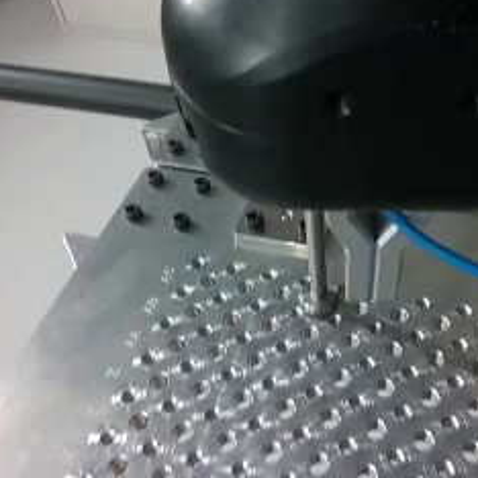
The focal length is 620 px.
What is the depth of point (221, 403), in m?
0.27
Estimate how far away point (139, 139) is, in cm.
151.9
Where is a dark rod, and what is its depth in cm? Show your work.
Position in the image: (56, 88)
Edges: (27, 101), (31, 68)
Size in pixels = √((31 - 27)² + (101 - 68)²) = 33 px
True size ≈ 2.6 cm
Depth = focal length × true size / size in pixels = 620 × 2.6 / 33 = 48.8 cm
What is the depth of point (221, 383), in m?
0.28
